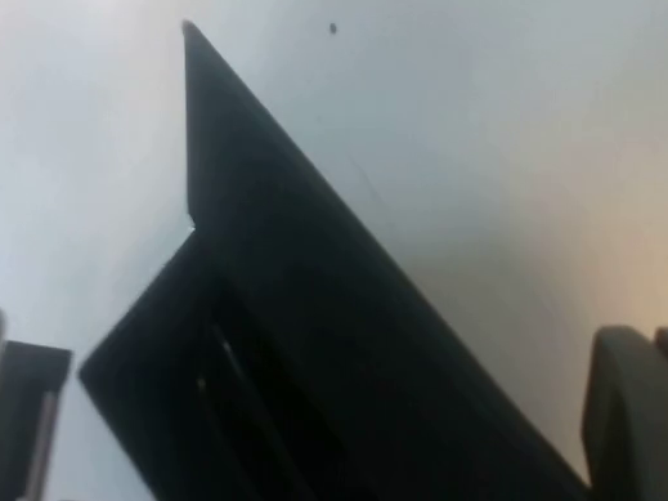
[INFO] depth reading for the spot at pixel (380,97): 23cm.
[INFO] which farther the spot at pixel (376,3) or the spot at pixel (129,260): The spot at pixel (129,260).
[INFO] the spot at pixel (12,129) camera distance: 32cm.
